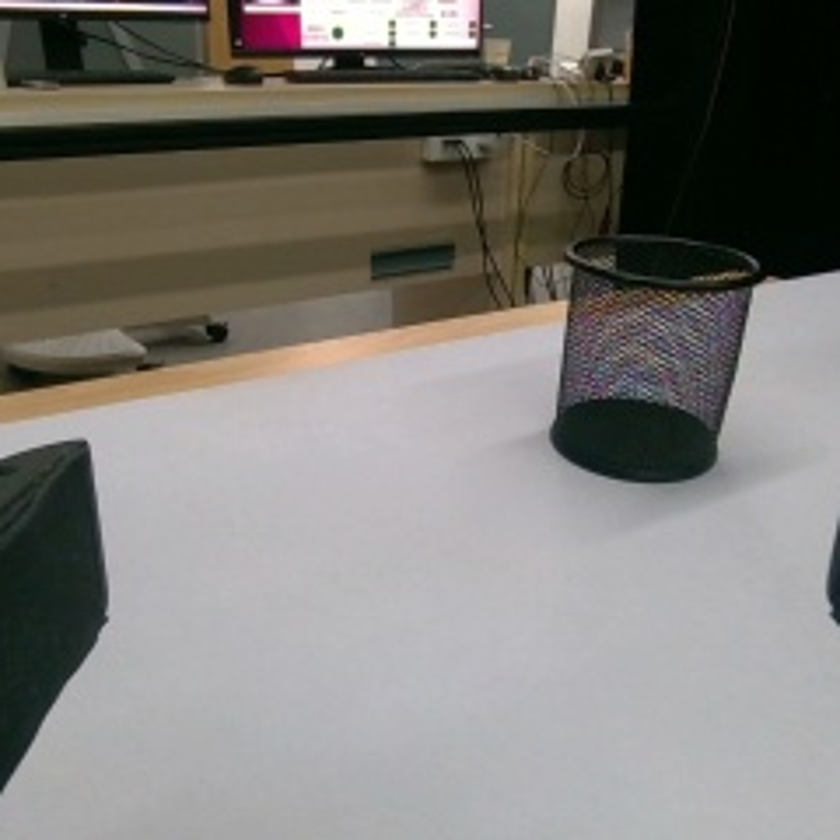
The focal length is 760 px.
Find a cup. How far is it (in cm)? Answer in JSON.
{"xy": [659, 288], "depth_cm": 31.7}
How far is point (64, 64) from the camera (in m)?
1.653
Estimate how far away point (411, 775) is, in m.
0.213
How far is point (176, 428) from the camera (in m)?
0.409
